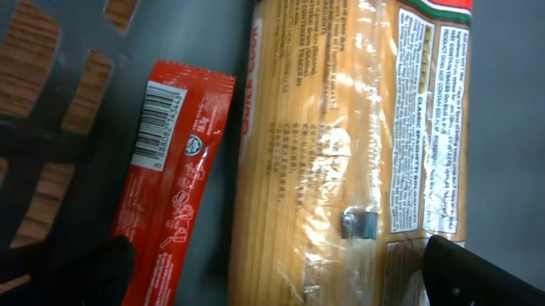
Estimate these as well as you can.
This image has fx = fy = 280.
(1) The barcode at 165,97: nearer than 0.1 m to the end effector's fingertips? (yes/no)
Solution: yes
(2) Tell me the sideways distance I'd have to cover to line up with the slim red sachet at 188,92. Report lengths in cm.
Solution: 2.9 cm to the left
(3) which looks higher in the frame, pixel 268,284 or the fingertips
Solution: the fingertips
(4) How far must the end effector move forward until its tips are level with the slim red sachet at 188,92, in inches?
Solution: ~1.1 in
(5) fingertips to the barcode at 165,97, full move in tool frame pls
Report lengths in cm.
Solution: 3.7 cm to the left / 4.7 cm up / 2.5 cm forward
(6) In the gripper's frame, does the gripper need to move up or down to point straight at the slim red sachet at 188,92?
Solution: up
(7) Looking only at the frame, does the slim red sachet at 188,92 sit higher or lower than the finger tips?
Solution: higher
